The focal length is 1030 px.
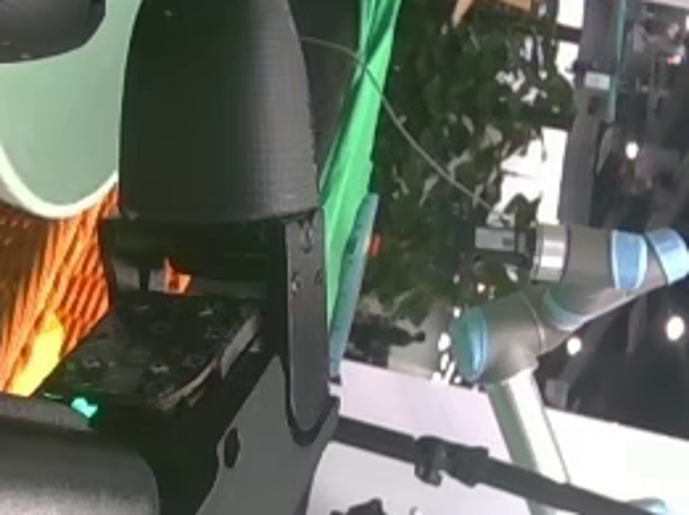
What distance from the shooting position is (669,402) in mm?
5761

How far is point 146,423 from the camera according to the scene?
13.4 cm

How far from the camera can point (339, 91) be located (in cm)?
116.8

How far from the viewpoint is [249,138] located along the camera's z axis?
14.7 centimetres

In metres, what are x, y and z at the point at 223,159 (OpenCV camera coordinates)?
(-0.018, -0.014, 0.146)

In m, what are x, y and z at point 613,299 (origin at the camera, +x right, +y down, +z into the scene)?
(0.354, 0.055, 1.456)

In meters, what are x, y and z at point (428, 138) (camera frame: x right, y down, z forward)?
(0.346, -0.513, 4.512)

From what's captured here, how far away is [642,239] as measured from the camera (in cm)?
142.0

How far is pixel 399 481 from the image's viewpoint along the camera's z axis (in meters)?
2.14

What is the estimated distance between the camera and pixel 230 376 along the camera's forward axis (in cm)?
14.3

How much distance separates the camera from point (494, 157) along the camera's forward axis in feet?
14.71

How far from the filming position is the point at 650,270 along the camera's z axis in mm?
1416

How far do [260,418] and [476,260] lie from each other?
1.31 meters
